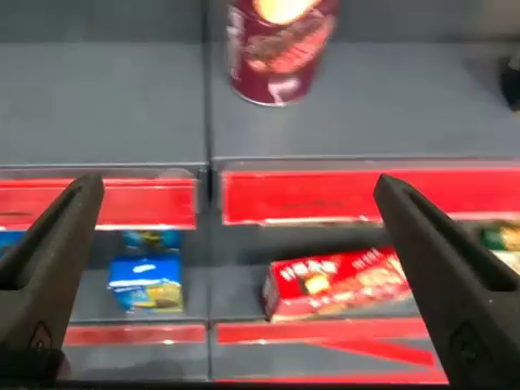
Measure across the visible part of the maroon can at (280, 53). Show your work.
Real span ≈ 6.8 cm
Opposite edges: (226, 53), (322, 53)
Apparent span = 322 - 226 = 96 px
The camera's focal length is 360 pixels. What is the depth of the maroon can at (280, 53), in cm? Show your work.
Distance from the camera = focal length * real span / apparent span = 360 * 6.8 / 96 = 25.5 cm
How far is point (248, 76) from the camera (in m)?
0.261
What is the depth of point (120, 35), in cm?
32.9
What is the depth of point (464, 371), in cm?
7.9
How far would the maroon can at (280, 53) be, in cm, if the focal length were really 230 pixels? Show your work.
Distance from the camera = focal length * real span / apparent span = 230 * 6.8 / 96 = 16.3 cm
